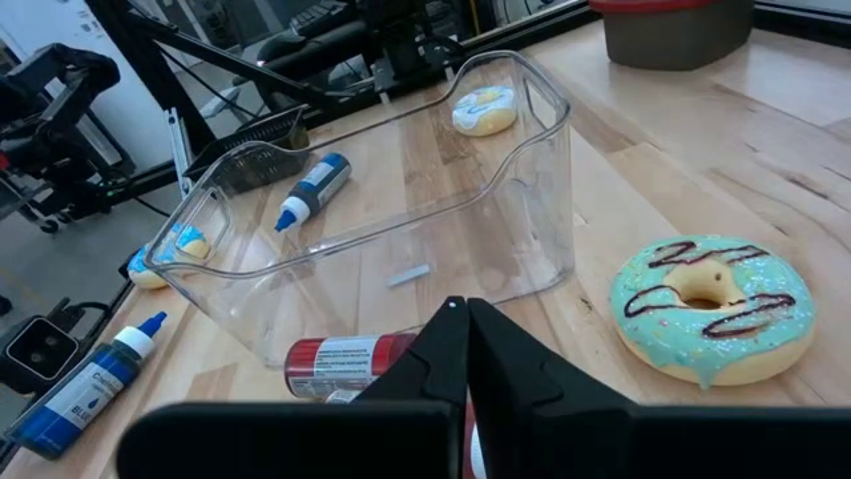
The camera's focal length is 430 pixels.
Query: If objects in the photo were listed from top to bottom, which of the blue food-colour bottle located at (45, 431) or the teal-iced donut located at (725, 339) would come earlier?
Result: the teal-iced donut
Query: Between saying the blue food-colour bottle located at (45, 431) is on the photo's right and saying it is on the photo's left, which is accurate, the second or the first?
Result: the second
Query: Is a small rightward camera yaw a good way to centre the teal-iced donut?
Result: yes
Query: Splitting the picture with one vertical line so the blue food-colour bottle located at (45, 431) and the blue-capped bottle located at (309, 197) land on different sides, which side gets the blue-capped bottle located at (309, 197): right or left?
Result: right
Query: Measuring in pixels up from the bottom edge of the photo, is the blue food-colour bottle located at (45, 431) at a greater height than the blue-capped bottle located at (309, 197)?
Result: no
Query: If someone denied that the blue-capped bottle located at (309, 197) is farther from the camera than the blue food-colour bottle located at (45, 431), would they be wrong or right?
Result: wrong
